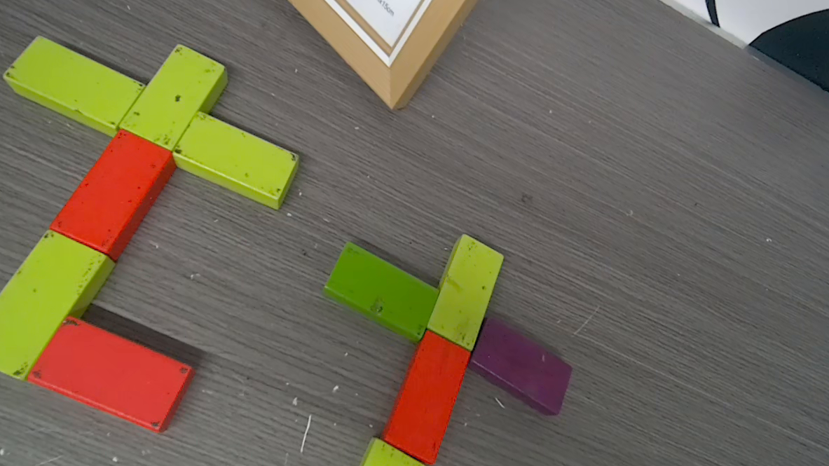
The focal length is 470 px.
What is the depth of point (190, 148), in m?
0.256
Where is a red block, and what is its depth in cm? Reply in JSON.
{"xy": [97, 366], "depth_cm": 21.4}
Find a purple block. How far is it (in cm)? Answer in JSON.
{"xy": [512, 361], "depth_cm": 26.8}
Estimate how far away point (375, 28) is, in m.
0.291
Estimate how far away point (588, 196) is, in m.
0.337
